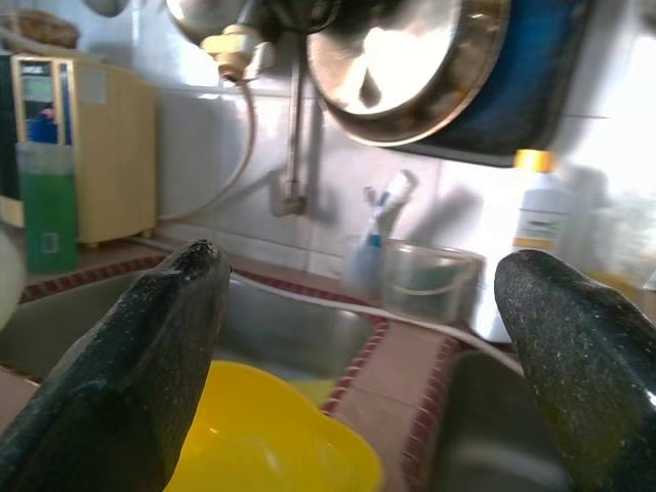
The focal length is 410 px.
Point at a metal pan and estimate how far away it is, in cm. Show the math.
Location: (397, 66)
Edges: (312, 73), (489, 73)
Span in the image = 489 - 312 = 177 px
Actual span ≈ 22.8 cm
Depth = focal length × actual span / span in the image = 410 × 22.8 / 177 = 52.8 cm
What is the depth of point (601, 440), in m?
0.066
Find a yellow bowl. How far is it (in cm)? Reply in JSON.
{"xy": [258, 436], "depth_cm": 22.2}
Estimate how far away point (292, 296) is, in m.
0.580
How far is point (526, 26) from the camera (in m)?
0.451
